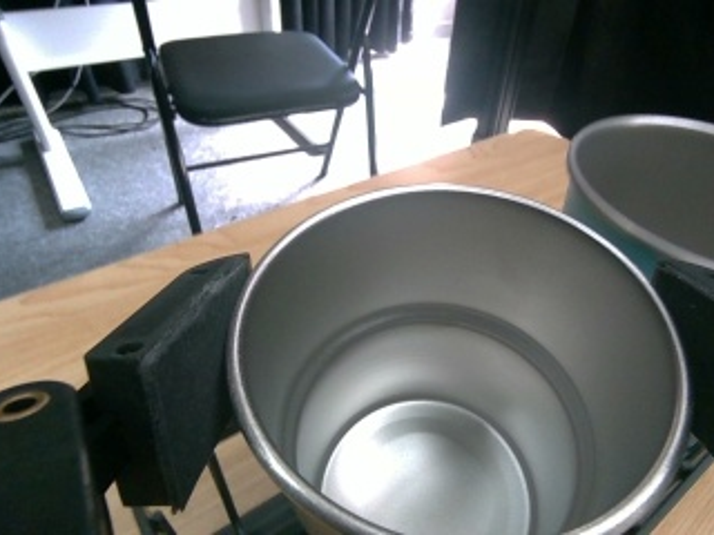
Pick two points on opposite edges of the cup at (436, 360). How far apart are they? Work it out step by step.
Actual size ~ 6.9 cm
Endpoints: (230, 360), (681, 360)
Size in pixels = 681 - 230 = 451 px
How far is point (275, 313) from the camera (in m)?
0.088
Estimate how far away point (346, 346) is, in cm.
11.3
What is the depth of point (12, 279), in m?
1.108
